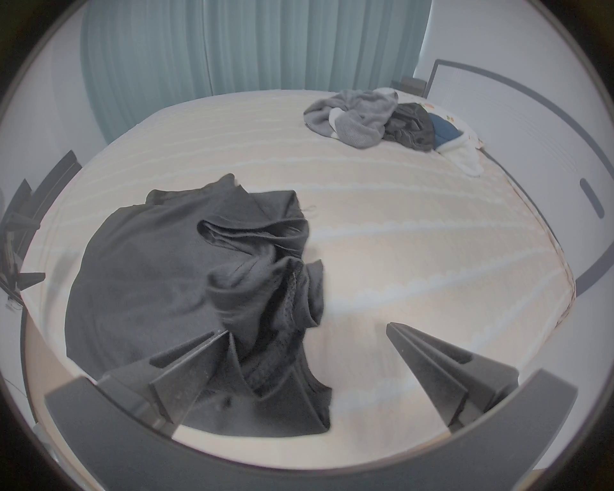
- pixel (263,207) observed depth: 7 inches
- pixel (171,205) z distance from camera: 6 inches
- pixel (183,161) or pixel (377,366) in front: Pixel (377,366)
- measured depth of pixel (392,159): 11 inches
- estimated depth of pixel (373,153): 11 inches
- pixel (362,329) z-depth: 5 inches
